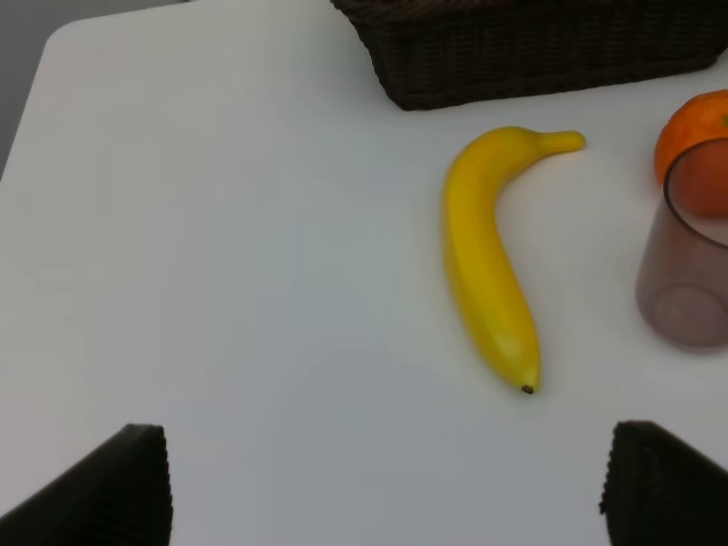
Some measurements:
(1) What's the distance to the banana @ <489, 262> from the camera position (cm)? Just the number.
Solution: 39.8
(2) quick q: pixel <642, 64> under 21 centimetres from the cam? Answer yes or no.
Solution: No.
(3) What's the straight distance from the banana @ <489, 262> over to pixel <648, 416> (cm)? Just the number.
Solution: 11.6
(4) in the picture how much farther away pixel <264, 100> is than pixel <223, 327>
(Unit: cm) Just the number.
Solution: 11.9
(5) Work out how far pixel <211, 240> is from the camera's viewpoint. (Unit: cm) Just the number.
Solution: 47.2
